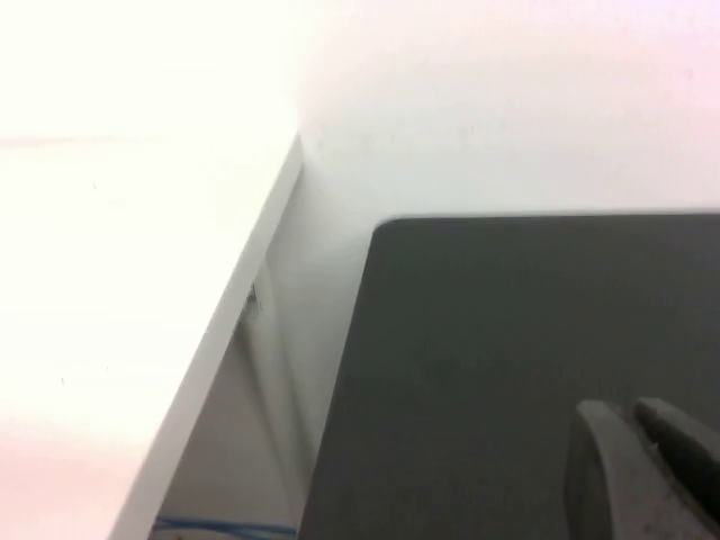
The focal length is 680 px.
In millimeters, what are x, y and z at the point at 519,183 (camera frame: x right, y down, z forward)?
(164, -97, 720)

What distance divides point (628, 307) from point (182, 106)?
1.588 feet

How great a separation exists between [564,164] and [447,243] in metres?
0.142

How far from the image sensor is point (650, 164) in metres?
0.691

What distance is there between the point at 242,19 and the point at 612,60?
1.153ft

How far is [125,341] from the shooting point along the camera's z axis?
1.661ft

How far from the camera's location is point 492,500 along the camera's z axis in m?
0.449

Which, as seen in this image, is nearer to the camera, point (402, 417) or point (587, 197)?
point (402, 417)

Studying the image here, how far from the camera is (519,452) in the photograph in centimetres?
48.1

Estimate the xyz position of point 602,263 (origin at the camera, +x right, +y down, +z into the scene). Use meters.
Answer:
(0.230, -0.012, 0.662)

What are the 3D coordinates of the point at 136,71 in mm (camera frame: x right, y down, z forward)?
(-233, -212, 710)

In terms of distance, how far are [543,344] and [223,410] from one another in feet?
1.522

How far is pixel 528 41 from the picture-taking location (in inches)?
25.25

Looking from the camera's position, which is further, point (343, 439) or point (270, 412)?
point (270, 412)

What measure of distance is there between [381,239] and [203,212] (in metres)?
0.195

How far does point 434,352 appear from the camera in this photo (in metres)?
0.577

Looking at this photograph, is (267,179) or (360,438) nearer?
(360,438)

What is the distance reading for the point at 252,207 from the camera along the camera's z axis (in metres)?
0.651

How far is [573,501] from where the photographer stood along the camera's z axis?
113 millimetres

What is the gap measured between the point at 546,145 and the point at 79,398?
490mm

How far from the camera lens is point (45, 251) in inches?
24.61
